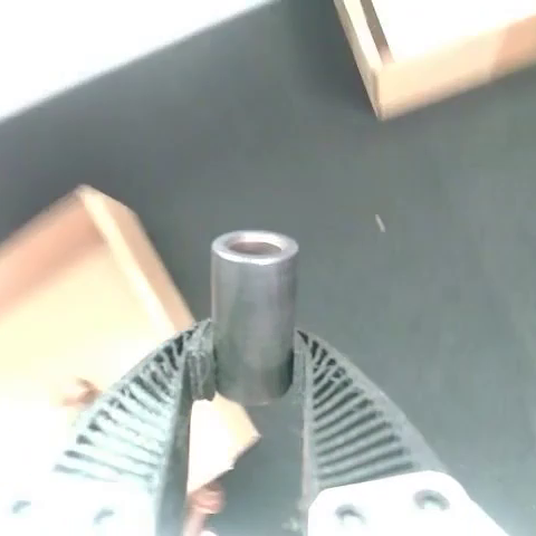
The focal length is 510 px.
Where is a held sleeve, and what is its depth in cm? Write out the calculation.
Pixel: (255, 296)
Edge pixels: (211, 318), (294, 318)
Size in pixels = 294 − 211 = 83 px
Physical size ≈ 2.0 cm
Distance from the camera = focal length × physical size / size in pixels = 510 × 2.0 / 83 = 12.3 cm
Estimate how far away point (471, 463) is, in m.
0.231
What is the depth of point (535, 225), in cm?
23.4
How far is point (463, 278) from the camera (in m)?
0.241
